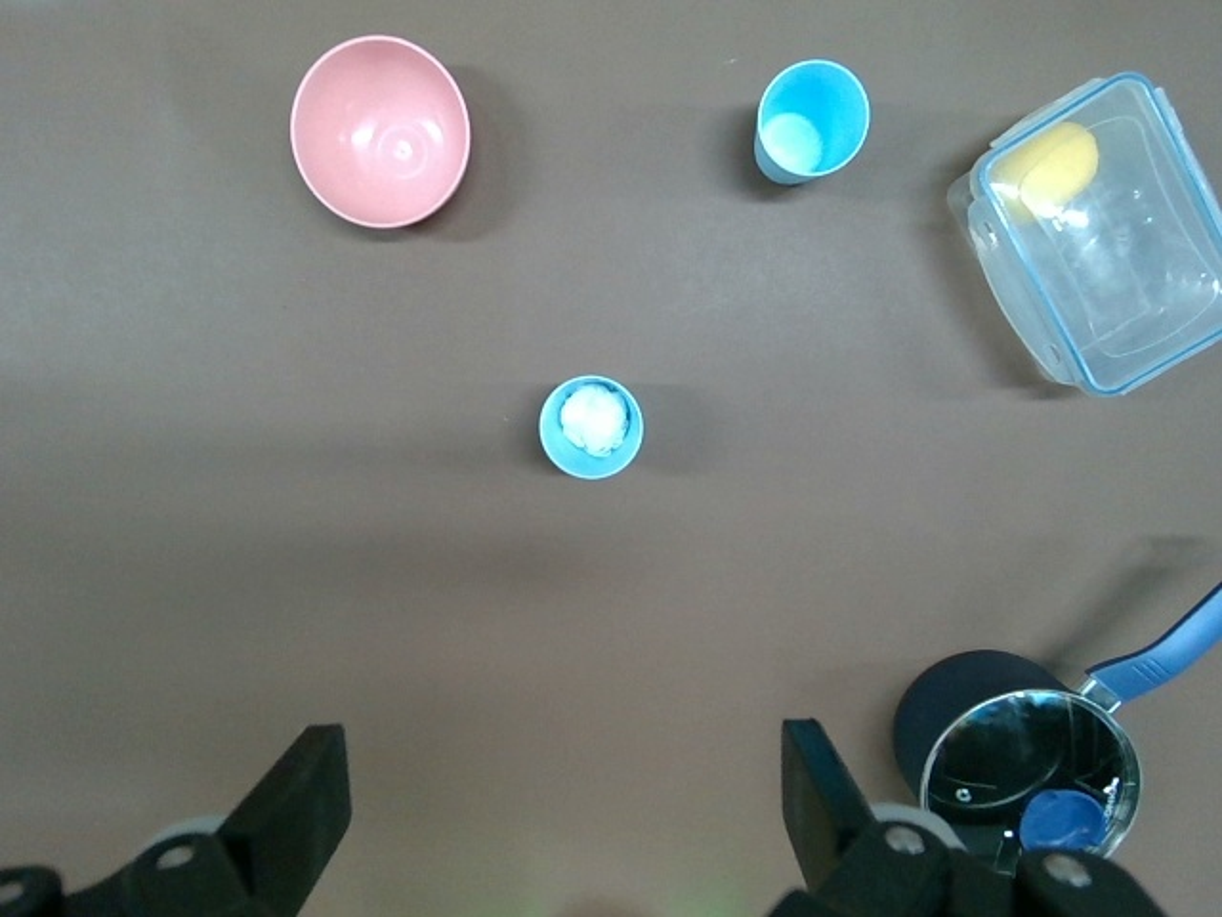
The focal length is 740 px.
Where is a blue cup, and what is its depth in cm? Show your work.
Pixel: (812, 125)
Endpoints: (812, 60), (812, 178)
Size in the image = 178 − 60 = 118 px
Actual size ≈ 8.5 cm
Depth = focal length × actual size / size in the image = 740 × 8.5 / 118 = 53.3 cm
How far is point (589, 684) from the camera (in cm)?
66.3
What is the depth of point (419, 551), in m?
0.649
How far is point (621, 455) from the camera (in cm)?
59.4
